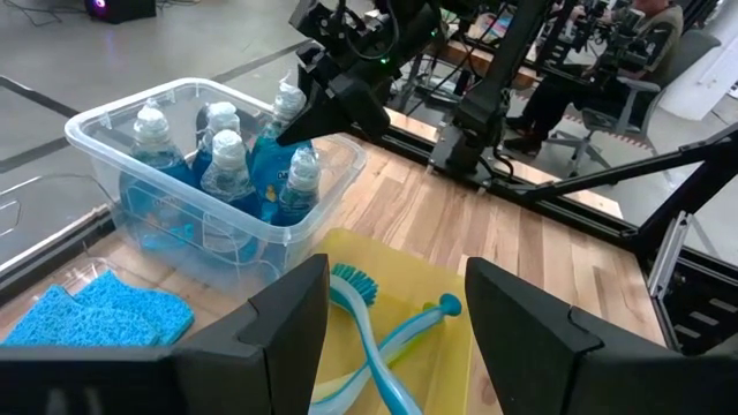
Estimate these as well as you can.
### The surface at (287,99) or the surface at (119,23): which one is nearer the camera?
the surface at (287,99)

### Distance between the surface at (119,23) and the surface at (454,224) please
3.48 metres

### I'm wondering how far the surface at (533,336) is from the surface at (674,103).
4.98 metres

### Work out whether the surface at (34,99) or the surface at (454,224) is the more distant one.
the surface at (34,99)

